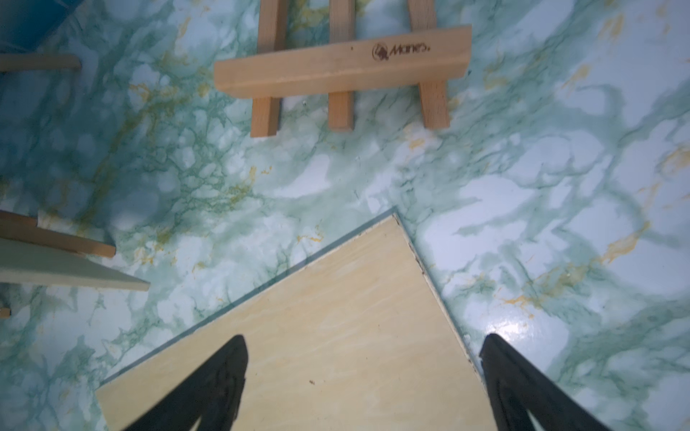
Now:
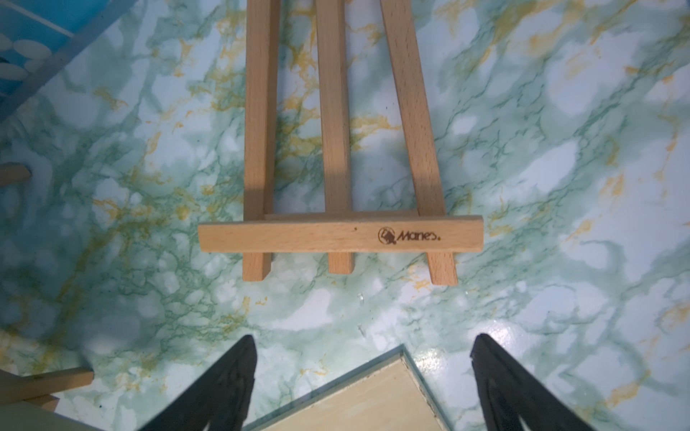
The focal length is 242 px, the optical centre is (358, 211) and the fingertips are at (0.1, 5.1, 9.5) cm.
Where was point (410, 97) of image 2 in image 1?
out of view
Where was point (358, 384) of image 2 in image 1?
[350, 243]
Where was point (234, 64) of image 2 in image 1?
out of view
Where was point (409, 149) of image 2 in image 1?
out of view
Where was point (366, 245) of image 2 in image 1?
[360, 64]
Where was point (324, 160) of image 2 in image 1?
[330, 22]
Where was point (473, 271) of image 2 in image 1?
[467, 126]
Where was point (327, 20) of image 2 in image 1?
out of view
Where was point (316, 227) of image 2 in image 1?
[317, 50]
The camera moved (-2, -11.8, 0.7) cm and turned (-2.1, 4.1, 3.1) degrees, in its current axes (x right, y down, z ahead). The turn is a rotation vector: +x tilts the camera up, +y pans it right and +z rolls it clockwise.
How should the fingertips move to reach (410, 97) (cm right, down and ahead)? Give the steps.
Match in image 1: out of view, so can't triangulate
Depth by eye ≈ 16.0 cm
Right of the camera ≈ 3.4 cm
Down from the camera ≈ -7.0 cm
From the fingertips = (right, down, depth) − fingertips = (3.4, -7.0, 16.0) − (0.1, 5.1, 9.5) = (3.3, -12.1, 6.5) cm
Between the fingers? no
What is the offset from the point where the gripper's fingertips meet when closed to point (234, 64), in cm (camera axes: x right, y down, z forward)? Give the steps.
Match in image 1: out of view, so can't triangulate
Depth by eye ≈ 20.6 cm
Right of the camera ≈ -10.7 cm
Down from the camera ≈ -11.7 cm
From the fingertips = (right, down, depth) − fingertips = (-10.7, -11.7, 20.6) − (0.1, 5.1, 9.5) = (-10.8, -16.8, 11.1) cm
Between the fingers? no
